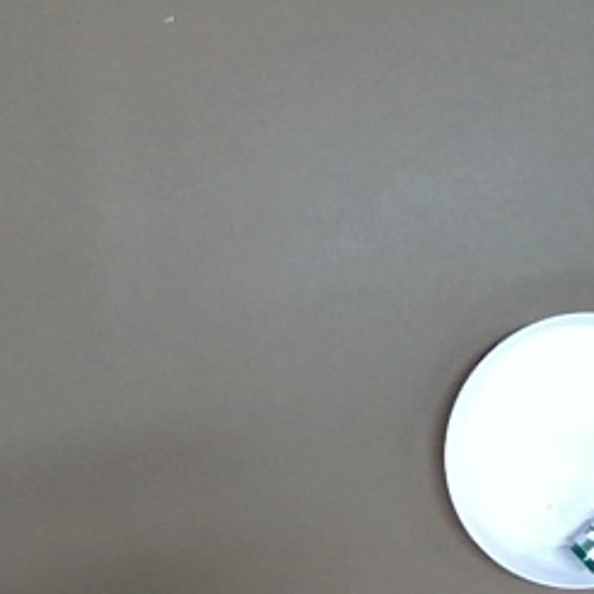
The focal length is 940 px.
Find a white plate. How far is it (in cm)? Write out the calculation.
Location: (583, 404)
Edges: (583, 315), (583, 587)
Size in the image = 587 − 315 = 272 px
Real size ≈ 18.3 cm
Depth = focal length × real size ÷ size in the image = 940 × 18.3 ÷ 272 = 63.2 cm
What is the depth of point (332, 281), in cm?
61.9
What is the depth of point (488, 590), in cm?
64.5
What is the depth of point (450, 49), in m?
0.604
